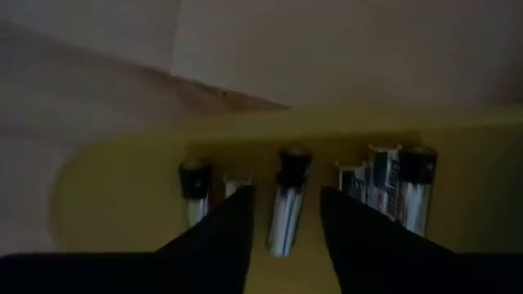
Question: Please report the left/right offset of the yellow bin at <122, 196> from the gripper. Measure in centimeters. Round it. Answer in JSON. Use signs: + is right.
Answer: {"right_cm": -8}

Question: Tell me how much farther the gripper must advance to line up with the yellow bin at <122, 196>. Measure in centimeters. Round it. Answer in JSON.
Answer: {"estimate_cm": 2}

